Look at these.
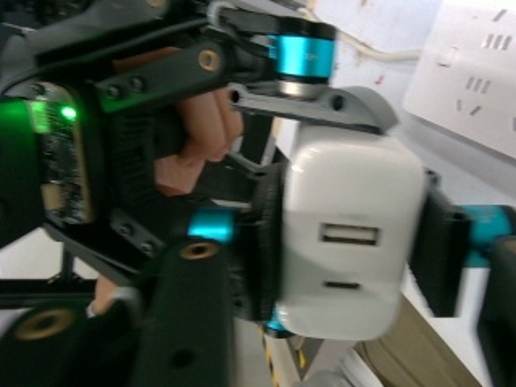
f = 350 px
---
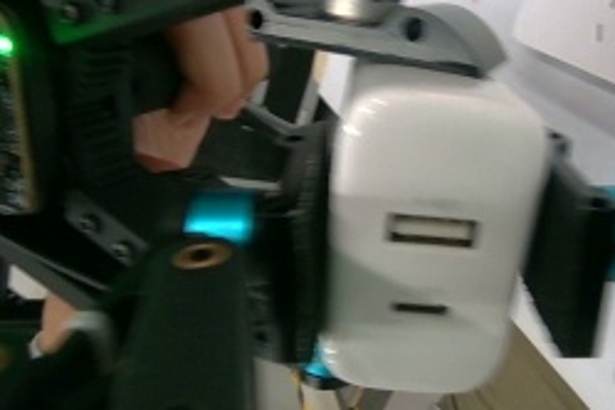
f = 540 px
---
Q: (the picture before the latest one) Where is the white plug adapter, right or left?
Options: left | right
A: right
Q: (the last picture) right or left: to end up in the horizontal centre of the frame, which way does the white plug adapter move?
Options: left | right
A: left
